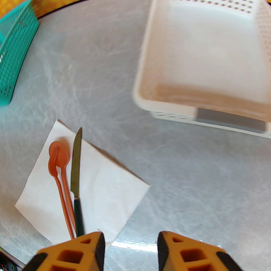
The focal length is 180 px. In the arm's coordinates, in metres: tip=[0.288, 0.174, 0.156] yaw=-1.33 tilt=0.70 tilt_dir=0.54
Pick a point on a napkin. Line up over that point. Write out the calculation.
Napkin: pixel (106, 190)
Where the gripper would land: (156, 200)
Offset right in the picture ≈ -0.074 m
Offset up in the picture ≈ 0.014 m
Picture right, in the arm's axes = (cos(yaw), sin(yaw)) = (cos(-1.33), sin(-1.33)) = (0.238, -0.971)
Picture up, in the arm's axes = (-sin(yaw), cos(yaw)) = (0.971, 0.238)
Move = offset right × picture right + offset up × picture up = -0.074 × (0.238, -0.971) + 0.014 × (0.971, 0.238) = (-0.004, 0.075) m
Goal = tip + move = (0.288, 0.174) + (-0.004, 0.075) = (0.284, 0.249) m
Distance to move = √((-0.004)² + 0.075²) = 0.075 m
Already lined up (within 0.02 m)? 0.075 ≥ 0.02, so no
